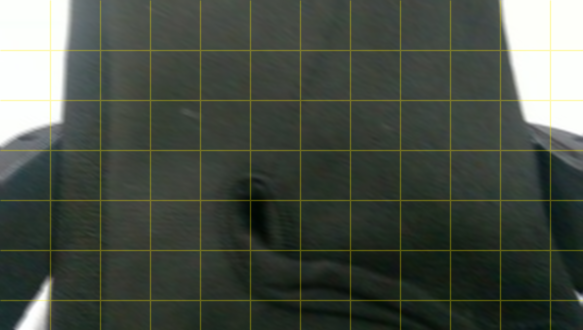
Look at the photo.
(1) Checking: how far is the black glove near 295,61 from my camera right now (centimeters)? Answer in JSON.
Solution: {"answer_cm": 8.9}
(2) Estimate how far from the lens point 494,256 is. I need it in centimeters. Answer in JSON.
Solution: {"answer_cm": 7.9}
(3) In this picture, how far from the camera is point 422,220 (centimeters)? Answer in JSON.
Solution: {"answer_cm": 8.0}
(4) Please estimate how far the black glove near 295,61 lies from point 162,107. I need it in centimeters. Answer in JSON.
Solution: {"answer_cm": 3.0}
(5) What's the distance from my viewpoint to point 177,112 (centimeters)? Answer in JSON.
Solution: {"answer_cm": 8.5}
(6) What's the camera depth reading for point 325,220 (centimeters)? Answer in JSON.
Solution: {"answer_cm": 8.0}
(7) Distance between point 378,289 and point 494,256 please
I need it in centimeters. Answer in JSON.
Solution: {"answer_cm": 2.3}
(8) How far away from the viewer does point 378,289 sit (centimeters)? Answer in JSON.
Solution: {"answer_cm": 7.7}
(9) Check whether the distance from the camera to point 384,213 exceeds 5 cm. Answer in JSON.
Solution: {"answer": true}
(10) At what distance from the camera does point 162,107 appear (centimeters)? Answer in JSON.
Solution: {"answer_cm": 8.5}
